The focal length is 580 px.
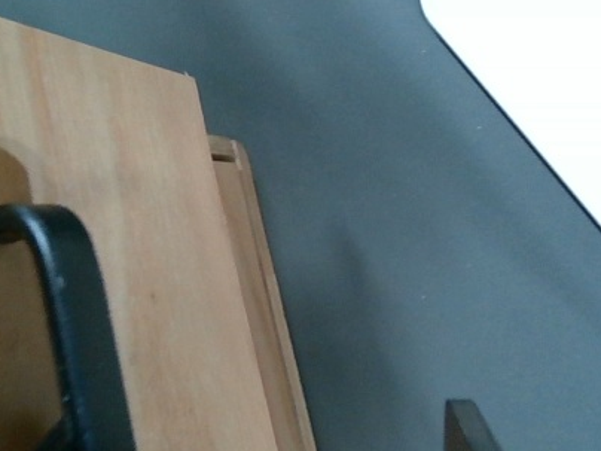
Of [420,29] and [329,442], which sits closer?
[420,29]

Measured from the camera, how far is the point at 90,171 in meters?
0.203

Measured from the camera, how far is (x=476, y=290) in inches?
13.84

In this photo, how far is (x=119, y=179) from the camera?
0.697 feet

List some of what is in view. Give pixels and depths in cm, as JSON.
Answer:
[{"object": "handle bar", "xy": [84, 349], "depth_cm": 12.0}]

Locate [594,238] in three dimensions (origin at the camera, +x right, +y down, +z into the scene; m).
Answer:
(0.164, 0.007, 0.318)

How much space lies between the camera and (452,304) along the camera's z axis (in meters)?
0.359

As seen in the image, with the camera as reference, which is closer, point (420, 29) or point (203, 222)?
point (203, 222)

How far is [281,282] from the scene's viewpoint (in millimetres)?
421

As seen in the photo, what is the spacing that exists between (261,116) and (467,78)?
15.2 centimetres

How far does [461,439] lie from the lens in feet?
0.391

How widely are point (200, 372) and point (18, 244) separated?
8.5cm

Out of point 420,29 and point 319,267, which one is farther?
point 319,267

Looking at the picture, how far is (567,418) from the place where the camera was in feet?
1.079

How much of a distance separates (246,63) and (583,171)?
0.805 feet

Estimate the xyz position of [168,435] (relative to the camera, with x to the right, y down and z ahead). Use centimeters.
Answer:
(-4.4, 7.0, 19.3)

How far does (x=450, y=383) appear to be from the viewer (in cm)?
36.2

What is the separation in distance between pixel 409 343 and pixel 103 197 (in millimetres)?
238
